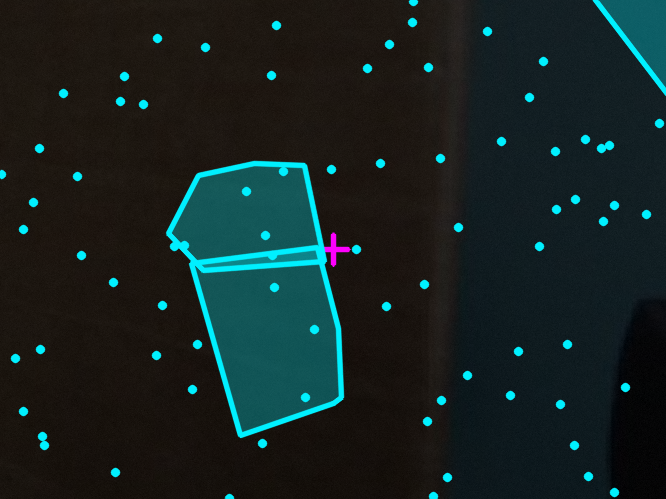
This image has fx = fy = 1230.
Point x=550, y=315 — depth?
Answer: Roughly 22.0 centimetres
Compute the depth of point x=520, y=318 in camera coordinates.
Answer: Roughly 22.0 centimetres
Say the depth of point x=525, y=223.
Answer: Roughly 21.9 centimetres
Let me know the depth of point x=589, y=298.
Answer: Roughly 22.1 centimetres
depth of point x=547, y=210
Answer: Roughly 21.9 centimetres
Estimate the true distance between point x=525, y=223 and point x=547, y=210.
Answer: Roughly 0.5 centimetres
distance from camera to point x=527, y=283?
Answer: Roughly 21.9 centimetres
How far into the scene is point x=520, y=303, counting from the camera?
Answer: Roughly 21.9 centimetres
